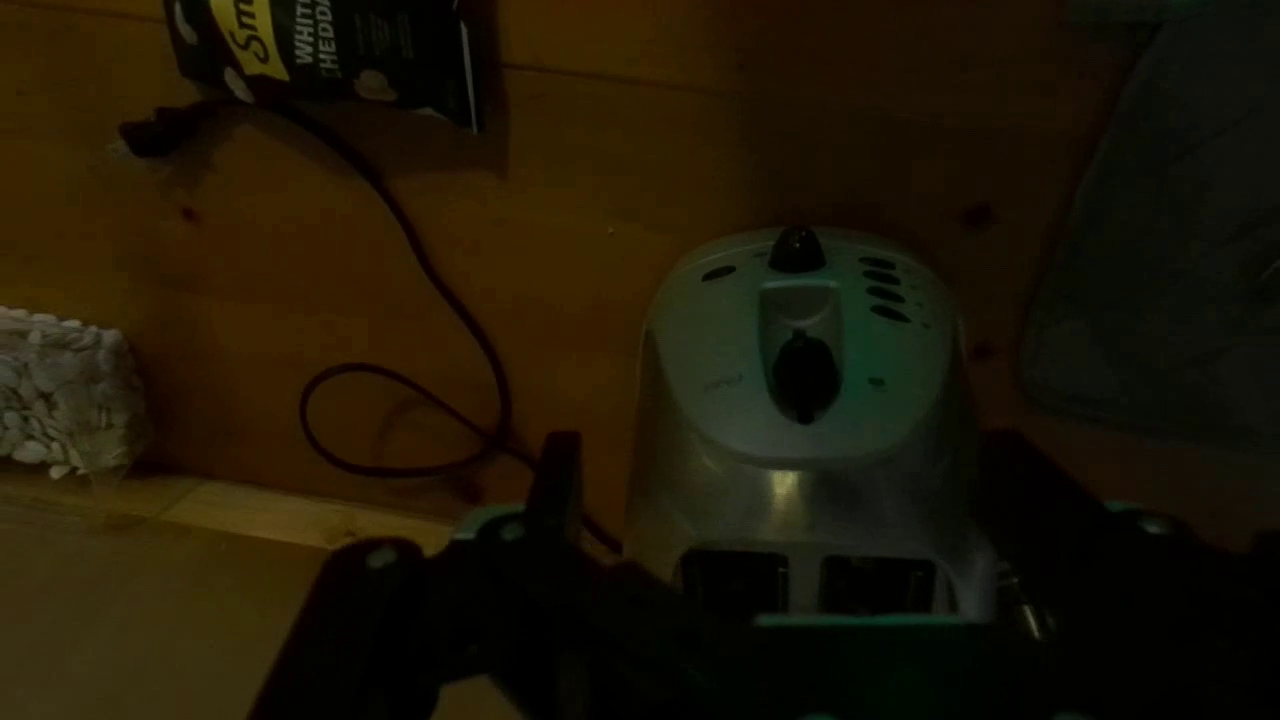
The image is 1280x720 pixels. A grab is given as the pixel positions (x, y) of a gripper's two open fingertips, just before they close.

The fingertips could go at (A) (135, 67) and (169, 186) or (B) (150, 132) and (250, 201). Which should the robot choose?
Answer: A

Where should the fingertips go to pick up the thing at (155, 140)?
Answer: [[106, 90], [209, 164]]

